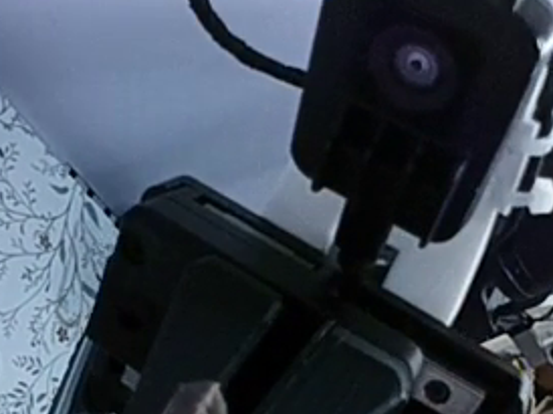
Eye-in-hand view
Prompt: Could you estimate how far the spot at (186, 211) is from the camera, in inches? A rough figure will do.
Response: approx. 6 inches

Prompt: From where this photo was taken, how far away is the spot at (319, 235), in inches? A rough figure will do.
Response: approx. 6 inches

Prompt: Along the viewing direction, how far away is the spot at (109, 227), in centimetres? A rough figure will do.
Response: approx. 72 centimetres

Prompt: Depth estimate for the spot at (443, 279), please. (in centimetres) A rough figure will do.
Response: approx. 15 centimetres

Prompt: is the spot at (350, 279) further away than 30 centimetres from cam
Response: no

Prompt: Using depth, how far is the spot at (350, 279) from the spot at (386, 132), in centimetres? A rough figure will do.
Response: approx. 5 centimetres

